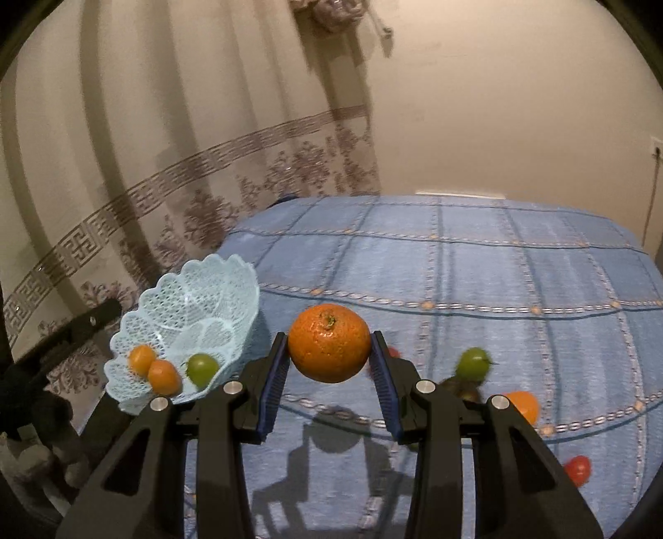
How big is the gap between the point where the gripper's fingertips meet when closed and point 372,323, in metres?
0.128

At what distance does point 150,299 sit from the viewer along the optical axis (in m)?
0.285

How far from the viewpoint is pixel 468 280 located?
0.261m

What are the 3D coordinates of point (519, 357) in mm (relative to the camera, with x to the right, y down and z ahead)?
(171, 75, 174)

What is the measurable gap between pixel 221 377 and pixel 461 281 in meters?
0.258

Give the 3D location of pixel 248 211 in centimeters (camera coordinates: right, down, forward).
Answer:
(-18.3, -13.9, 54.1)

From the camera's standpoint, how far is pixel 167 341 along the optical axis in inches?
10.82

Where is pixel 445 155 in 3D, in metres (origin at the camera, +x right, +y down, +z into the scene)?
(0.473, -0.483, 0.884)

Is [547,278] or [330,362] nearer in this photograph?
[330,362]

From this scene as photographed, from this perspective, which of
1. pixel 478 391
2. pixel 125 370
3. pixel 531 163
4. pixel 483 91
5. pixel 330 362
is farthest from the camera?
pixel 531 163

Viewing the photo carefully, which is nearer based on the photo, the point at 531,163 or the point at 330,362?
the point at 330,362

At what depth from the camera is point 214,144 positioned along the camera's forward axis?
41.0 cm

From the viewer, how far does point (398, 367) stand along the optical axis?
0.283 ft

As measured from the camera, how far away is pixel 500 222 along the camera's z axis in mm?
336

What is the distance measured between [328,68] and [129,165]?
88.6cm

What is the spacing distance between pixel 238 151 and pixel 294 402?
549 millimetres

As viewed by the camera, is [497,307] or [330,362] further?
[497,307]

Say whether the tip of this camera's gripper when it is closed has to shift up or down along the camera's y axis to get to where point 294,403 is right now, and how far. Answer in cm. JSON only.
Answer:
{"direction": "down", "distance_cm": 7.3}

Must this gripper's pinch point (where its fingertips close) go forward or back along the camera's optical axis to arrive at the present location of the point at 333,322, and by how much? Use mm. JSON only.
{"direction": "back", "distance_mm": 22}

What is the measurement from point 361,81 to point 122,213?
0.987 m

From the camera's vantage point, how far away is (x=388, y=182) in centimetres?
107.5

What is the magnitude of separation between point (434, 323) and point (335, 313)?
6.29 inches

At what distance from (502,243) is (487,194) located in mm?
790

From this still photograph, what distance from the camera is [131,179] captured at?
269 mm

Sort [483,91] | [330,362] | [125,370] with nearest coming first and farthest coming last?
[330,362], [125,370], [483,91]

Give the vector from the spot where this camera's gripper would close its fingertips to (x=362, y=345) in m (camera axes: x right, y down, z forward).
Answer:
(0.013, -0.006, -0.023)

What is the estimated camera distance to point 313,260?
0.348 metres
